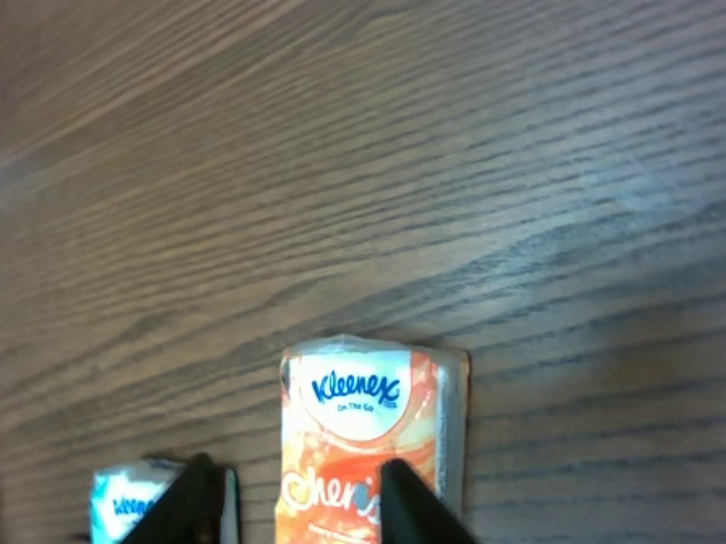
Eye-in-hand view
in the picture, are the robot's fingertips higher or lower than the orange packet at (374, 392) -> lower
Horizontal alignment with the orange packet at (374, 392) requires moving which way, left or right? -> right
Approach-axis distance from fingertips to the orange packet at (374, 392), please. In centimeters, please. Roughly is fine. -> 4 centimetres
